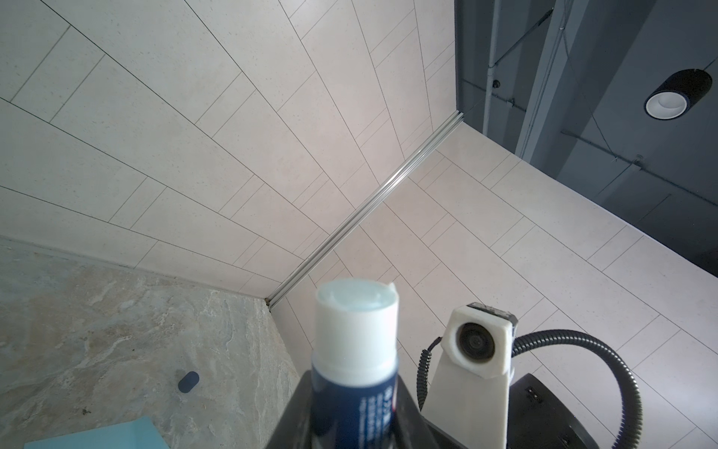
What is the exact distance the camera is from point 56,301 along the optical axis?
40.3 cm

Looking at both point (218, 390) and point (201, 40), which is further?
point (218, 390)

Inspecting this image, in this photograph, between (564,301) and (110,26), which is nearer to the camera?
(110,26)

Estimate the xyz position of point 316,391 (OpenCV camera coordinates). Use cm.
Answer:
(-0.9, 4.1, 7.3)

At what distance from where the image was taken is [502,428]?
14.4 cm

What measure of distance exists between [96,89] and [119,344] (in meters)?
0.39

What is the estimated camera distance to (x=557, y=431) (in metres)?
0.17

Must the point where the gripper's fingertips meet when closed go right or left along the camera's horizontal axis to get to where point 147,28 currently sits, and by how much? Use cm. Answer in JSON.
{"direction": "left", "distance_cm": 29.3}

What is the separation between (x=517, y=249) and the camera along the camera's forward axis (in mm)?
720

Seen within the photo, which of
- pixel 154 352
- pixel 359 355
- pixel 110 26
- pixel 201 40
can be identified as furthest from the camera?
pixel 154 352

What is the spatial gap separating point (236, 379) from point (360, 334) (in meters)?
0.64

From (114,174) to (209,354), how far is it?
1.279 feet

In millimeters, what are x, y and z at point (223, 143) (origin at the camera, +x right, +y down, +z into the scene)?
(-262, -191, 534)

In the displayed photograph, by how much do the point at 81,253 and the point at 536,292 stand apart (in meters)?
1.06

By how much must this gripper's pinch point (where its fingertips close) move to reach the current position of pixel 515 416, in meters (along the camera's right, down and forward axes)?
(0.133, 0.077, 0.100)

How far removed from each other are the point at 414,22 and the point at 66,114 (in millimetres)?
689

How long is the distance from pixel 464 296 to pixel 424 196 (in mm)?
335

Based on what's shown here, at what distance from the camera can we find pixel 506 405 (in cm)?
14.4

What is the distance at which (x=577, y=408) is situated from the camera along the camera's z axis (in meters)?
0.57

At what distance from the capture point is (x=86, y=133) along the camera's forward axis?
40.6cm

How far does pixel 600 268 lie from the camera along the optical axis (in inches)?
25.14

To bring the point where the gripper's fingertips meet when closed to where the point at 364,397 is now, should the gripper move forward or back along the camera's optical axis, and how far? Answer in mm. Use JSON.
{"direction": "back", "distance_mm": 26}

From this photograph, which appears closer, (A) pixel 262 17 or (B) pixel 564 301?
(A) pixel 262 17

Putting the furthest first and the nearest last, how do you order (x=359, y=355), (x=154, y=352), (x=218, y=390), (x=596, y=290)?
(x=596, y=290), (x=218, y=390), (x=154, y=352), (x=359, y=355)

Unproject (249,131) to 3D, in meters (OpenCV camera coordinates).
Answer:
(-0.212, -0.221, 0.549)

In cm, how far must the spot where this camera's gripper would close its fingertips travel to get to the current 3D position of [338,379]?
3.0

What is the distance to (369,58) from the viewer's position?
23.27 inches
